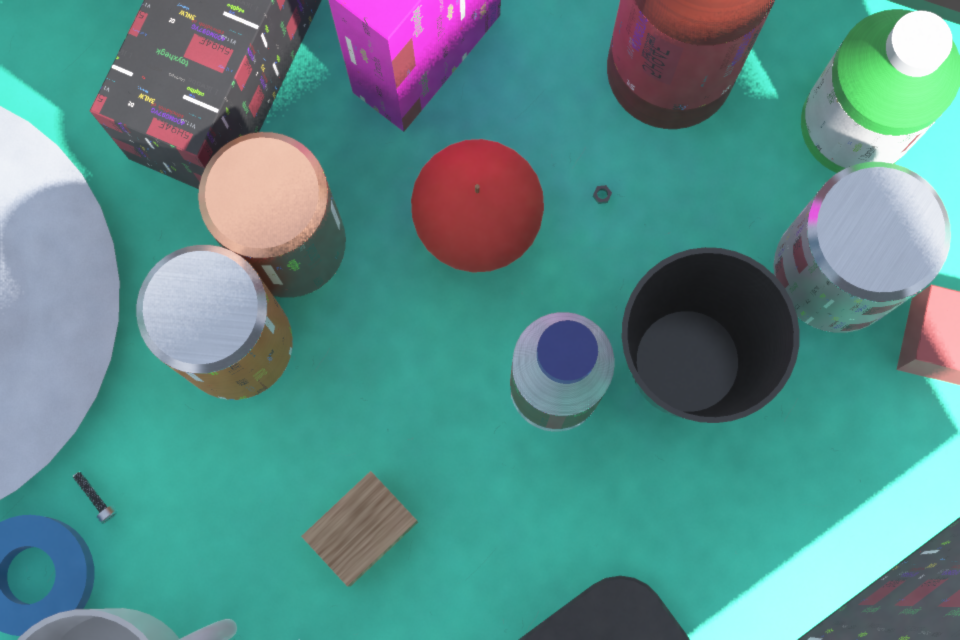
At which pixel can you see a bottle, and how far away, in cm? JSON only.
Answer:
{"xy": [881, 89], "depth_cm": 85.1}

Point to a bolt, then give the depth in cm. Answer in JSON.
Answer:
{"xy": [95, 499], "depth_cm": 92.8}

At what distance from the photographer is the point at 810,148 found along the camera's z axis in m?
0.965

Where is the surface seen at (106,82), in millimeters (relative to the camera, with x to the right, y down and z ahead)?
(-198, -126, 873)

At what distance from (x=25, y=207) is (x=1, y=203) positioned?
0.015 metres

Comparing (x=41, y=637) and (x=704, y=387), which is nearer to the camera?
(x=41, y=637)

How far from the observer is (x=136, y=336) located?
37.47 inches

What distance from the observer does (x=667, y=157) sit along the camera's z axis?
0.968 metres

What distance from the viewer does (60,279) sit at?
0.947 metres

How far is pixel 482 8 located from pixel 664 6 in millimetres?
166

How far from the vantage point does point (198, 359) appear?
0.826 metres

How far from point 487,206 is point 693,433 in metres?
0.179

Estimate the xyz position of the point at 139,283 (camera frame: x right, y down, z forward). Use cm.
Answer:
(-19.7, -2.1, 95.7)

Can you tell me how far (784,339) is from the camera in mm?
862

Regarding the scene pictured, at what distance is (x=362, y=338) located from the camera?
3.121ft

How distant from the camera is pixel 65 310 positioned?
94.3cm

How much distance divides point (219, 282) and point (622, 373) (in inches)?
9.73
